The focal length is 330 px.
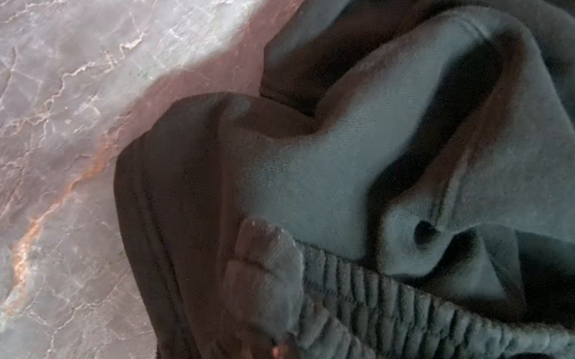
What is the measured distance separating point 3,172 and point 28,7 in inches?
3.35

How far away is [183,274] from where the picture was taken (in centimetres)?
15.5

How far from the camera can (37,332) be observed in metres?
0.171

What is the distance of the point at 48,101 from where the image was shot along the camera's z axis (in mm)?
169

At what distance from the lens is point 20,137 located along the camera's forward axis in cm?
16.7

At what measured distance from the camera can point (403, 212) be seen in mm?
129

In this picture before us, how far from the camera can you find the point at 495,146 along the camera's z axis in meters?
0.115

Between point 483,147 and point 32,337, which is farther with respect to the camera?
point 32,337

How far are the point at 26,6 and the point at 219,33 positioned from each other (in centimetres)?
10.5

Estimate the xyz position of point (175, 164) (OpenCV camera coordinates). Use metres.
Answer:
(-0.055, -0.007, 0.158)

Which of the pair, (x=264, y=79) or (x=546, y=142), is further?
(x=264, y=79)

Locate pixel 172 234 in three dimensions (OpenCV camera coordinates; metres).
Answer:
(-0.057, 0.025, 0.158)

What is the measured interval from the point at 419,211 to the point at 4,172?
204mm

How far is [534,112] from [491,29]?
0.035 metres

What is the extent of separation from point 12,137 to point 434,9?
0.218 meters

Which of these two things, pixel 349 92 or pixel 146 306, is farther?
pixel 146 306

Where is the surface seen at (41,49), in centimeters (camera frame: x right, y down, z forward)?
(-13.5, -6.6, 16.8)

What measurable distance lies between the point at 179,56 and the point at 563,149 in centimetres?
17.6

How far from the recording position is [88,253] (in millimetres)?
175

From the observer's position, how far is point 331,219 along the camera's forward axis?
13.2 centimetres

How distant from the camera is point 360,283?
13.7 cm
